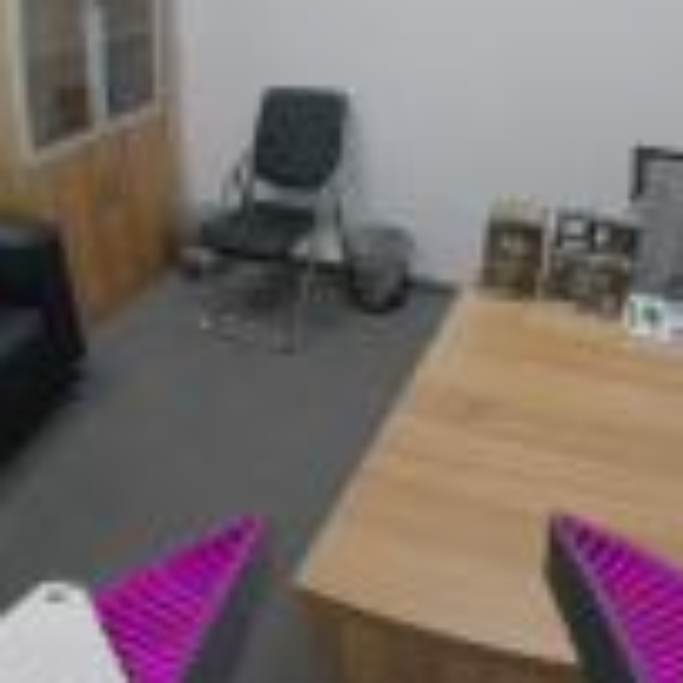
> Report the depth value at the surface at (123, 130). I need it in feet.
In this image, the depth of the surface at (123, 130) is roughly 6.9 ft.
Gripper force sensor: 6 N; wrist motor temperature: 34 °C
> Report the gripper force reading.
6 N
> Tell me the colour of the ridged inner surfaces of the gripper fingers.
Magenta or bright purple.
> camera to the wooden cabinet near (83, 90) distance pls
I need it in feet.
The wooden cabinet near (83, 90) has a depth from the camera of 6.0 ft.
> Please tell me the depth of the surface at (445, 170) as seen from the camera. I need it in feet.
Looking through the camera, the surface at (445, 170) is about 6.8 ft away.
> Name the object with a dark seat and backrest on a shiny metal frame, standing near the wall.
It is a chair.
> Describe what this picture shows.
An office seen past a gripper's two fingers, with a wooden desk holding some boxes, a chair by a pale wall between two waste bins, a cabinet with glass-paned doors and part of a black sofa.
